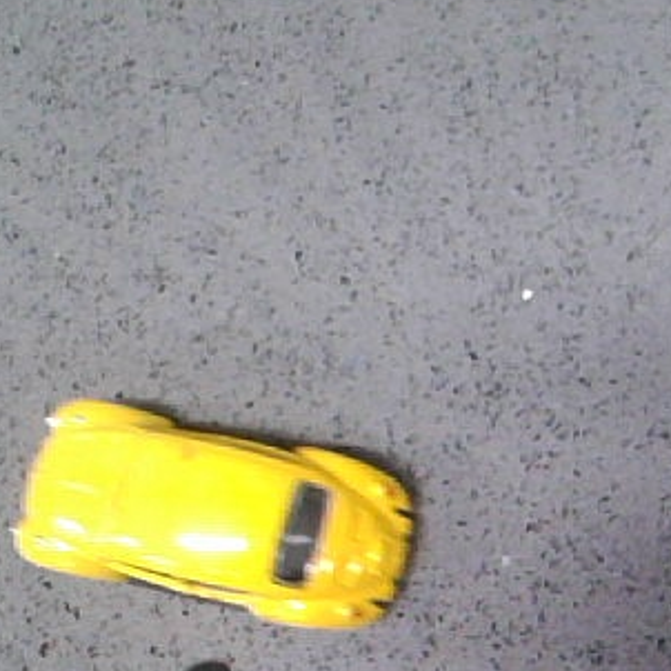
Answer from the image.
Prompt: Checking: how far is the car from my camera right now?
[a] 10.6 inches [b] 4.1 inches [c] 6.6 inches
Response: [a] 10.6 inches

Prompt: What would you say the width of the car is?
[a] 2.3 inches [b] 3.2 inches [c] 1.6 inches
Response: [c] 1.6 inches

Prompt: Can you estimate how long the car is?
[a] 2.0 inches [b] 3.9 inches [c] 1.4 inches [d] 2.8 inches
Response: [b] 3.9 inches

